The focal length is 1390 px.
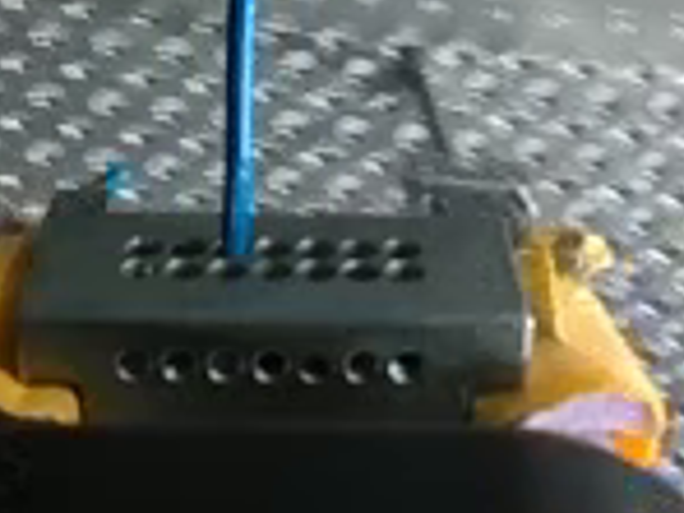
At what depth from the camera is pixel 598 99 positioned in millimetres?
478

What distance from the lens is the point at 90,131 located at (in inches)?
18.94

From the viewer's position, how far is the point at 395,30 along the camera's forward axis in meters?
0.468

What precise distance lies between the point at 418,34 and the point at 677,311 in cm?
14.2

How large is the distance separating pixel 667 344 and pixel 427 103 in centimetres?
12.9

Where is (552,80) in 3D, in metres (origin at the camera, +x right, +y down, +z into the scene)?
(0.071, -0.060, 0.475)

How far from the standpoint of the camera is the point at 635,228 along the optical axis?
0.498 meters

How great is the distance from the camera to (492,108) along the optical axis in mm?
479

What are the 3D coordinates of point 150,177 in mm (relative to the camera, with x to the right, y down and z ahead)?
(-68, -28, 488)

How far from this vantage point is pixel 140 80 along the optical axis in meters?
0.473

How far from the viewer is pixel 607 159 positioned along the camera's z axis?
1.600 ft

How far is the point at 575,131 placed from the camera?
483 mm

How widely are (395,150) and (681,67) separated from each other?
100 mm

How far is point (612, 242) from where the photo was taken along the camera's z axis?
0.501m

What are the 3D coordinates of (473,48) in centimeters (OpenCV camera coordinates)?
(4.4, -7.0, 47.0)
